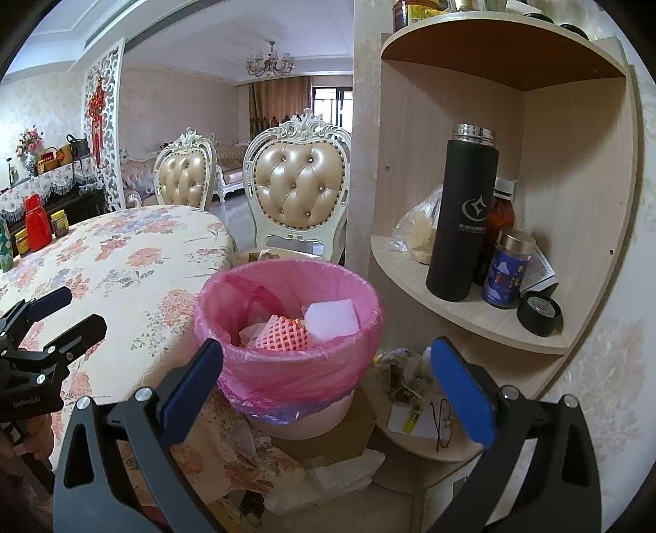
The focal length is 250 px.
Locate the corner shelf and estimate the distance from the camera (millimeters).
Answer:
(472, 324), 259 millimeters

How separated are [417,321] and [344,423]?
295 mm

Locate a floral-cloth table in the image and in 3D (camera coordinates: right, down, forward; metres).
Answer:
[135, 263], at (-0.412, -0.014, 0.429)

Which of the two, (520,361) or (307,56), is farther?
(307,56)

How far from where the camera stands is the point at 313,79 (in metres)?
4.268

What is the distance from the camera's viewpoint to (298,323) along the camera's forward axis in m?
0.337

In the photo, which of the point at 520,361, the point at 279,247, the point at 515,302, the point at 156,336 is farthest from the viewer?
the point at 279,247

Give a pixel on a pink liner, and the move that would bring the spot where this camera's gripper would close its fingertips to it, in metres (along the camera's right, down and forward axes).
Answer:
(287,361), offset (-0.038, 0.048, 0.091)

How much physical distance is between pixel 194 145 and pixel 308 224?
90.9 cm

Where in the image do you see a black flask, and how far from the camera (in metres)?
(461, 213), 0.247 metres

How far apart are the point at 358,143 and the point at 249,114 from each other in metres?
5.919

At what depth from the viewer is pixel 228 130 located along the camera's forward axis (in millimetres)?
4686

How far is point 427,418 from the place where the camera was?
481 mm

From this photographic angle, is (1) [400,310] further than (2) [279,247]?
No

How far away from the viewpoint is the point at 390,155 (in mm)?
412

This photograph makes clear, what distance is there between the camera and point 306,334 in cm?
33.2

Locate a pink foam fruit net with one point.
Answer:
(283,334)

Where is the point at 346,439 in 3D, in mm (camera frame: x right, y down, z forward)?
(34, 311, 387)

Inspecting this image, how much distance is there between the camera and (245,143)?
516.0 cm

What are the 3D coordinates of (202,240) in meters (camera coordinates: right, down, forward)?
(-0.292, -0.069, 0.535)

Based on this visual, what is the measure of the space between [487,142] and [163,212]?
0.965m

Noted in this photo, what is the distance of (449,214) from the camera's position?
0.260m
